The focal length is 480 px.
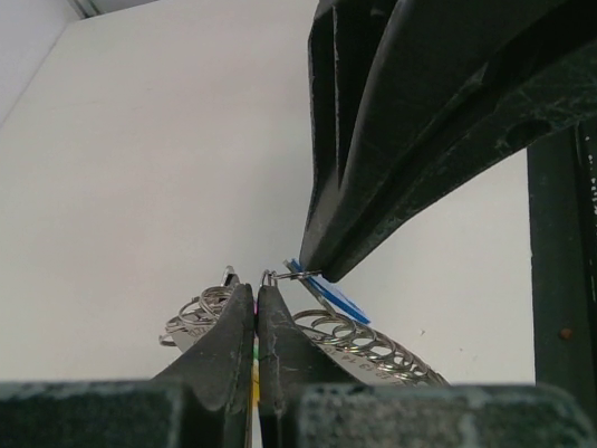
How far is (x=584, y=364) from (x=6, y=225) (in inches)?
23.49

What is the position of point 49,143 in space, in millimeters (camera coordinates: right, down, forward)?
(-336, -109, 629)

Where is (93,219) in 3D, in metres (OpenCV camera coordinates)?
(-0.227, -0.005, 0.516)

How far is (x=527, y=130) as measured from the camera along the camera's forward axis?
105mm

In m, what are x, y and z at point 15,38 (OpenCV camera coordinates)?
(-0.441, -0.289, 0.723)

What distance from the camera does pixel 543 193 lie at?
14.91 inches

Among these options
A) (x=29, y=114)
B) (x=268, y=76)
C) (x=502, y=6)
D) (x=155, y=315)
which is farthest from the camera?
(x=29, y=114)

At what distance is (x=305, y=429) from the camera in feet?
0.111

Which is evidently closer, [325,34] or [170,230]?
[325,34]

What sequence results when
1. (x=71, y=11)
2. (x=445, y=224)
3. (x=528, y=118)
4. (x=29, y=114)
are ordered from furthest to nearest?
(x=71, y=11) > (x=29, y=114) > (x=445, y=224) > (x=528, y=118)

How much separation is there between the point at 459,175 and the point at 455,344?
240 millimetres

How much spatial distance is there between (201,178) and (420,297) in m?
0.258

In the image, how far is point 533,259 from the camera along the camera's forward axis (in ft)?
1.152

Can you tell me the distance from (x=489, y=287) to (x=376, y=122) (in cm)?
27.2

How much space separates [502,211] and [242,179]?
0.237m

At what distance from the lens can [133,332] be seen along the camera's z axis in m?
0.415

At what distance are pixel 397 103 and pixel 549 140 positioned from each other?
13.91 inches

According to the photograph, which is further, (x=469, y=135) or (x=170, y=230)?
(x=170, y=230)

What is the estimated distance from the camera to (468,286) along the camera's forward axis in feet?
1.148

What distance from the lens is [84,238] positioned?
1.652ft

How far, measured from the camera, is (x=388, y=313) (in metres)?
0.355

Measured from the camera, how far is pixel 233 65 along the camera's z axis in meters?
0.593

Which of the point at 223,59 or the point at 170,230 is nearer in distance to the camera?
the point at 170,230
